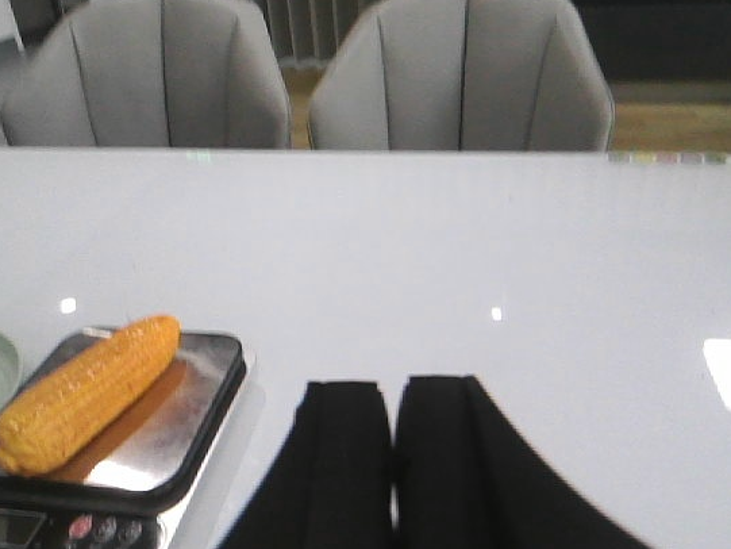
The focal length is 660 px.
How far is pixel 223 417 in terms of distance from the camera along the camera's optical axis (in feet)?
1.440

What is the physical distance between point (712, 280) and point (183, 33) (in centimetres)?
95.6

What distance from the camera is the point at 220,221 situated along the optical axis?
0.734 meters

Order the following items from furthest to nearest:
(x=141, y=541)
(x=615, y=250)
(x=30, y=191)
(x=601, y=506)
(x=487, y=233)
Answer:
(x=30, y=191) > (x=487, y=233) > (x=615, y=250) > (x=601, y=506) > (x=141, y=541)

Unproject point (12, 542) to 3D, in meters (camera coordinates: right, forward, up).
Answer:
(-0.190, 0.371, -0.144)

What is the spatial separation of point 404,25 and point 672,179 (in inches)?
21.52

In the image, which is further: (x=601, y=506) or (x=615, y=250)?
(x=615, y=250)

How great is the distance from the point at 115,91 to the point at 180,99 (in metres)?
0.113

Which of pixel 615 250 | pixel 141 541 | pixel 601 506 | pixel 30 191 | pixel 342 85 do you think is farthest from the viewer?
pixel 342 85

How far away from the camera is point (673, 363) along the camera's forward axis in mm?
498

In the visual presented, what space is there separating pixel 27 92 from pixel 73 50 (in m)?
0.110

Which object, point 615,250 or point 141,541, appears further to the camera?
point 615,250

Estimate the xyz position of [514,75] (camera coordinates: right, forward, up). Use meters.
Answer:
(0.243, 1.073, 0.326)

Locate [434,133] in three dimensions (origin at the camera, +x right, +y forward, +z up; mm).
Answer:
(120, 1148, 246)

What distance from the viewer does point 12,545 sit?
0.370 metres

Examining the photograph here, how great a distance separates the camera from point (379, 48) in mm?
1106

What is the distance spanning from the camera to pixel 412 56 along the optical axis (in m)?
1.110

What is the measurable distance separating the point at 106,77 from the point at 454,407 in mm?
1228

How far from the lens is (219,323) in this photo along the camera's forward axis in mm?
571

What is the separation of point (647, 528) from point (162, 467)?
278 mm

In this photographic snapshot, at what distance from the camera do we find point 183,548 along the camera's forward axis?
0.390 m

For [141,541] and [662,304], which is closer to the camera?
[141,541]

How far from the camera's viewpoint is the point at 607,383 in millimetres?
482
